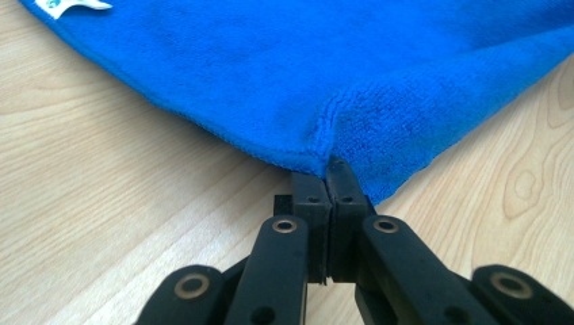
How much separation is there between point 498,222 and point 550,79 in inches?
6.32

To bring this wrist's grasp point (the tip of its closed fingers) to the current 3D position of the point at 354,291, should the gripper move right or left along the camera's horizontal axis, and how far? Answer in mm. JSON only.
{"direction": "right", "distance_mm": 21}

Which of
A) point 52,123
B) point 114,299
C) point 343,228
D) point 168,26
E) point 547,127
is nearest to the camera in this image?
point 343,228

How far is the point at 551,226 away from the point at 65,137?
0.276m

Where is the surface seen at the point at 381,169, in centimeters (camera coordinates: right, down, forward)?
(4.5, 0.4, 13.8)

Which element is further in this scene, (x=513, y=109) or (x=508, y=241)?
(x=513, y=109)

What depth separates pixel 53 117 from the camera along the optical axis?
0.483 ft

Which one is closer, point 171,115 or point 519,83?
point 171,115

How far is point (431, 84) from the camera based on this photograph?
14.5 centimetres

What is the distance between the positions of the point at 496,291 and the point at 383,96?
0.308ft

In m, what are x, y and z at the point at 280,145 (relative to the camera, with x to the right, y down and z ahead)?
(-0.003, -0.008, 0.148)

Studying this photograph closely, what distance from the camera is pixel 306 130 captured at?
154 mm

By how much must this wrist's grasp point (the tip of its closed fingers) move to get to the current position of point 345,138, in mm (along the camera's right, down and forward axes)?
(14, -16, 11)

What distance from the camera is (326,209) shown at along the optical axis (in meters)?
0.078

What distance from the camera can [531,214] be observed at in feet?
0.580

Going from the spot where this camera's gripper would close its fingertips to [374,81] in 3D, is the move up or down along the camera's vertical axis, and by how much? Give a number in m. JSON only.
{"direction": "up", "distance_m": 0.043}

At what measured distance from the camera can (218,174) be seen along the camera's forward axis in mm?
151

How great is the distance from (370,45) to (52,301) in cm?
22.1

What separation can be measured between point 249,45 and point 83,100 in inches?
3.90

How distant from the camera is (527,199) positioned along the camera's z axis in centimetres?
18.1

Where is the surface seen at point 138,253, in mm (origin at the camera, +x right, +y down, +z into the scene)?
(-64, 40, 128)

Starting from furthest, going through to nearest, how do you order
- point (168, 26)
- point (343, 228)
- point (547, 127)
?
point (547, 127), point (168, 26), point (343, 228)

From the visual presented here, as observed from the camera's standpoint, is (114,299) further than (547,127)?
No

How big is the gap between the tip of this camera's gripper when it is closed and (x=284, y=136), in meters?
0.044

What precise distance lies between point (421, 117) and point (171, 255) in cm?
13.1

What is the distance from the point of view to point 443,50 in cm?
21.1

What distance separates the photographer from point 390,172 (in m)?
0.144
